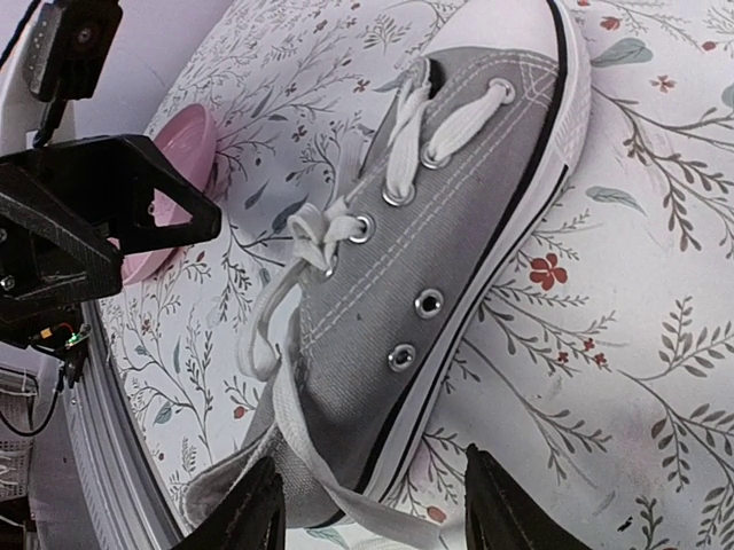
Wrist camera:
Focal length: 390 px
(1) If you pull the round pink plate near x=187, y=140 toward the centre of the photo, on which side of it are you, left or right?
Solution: Right
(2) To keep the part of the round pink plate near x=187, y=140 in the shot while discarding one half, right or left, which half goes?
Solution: Right
